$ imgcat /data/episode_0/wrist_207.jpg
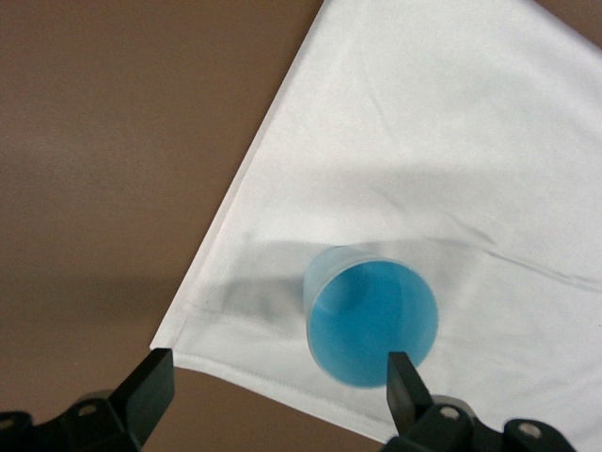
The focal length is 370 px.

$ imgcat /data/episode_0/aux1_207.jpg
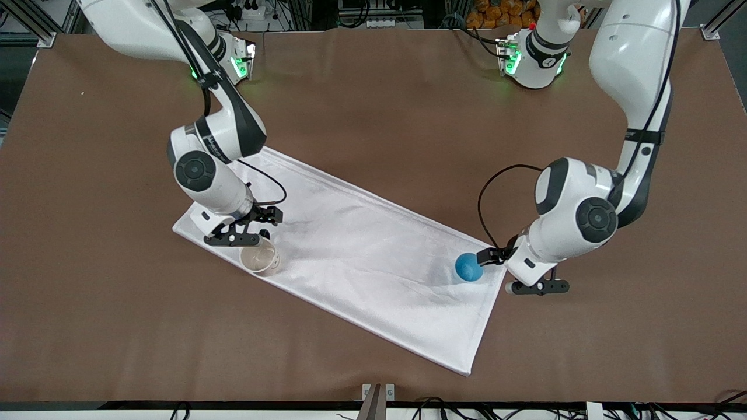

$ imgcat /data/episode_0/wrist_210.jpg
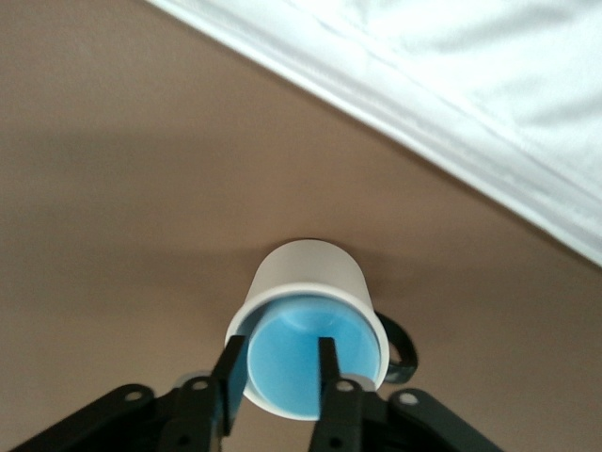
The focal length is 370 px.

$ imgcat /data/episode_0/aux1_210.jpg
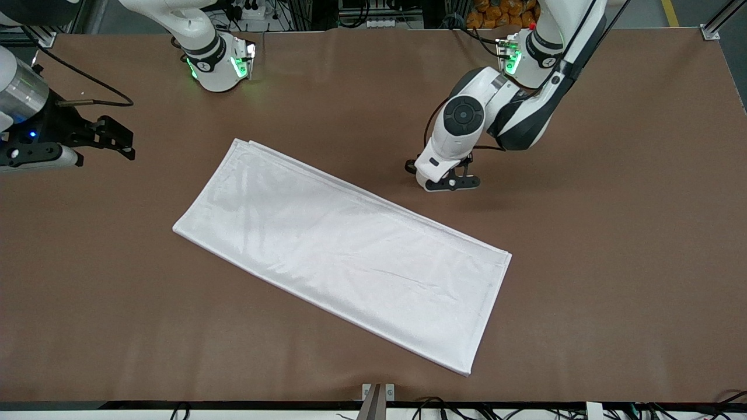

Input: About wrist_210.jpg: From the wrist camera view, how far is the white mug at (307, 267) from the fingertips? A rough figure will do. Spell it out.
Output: seven centimetres
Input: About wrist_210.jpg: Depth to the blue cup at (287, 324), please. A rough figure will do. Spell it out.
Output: twenty-one centimetres
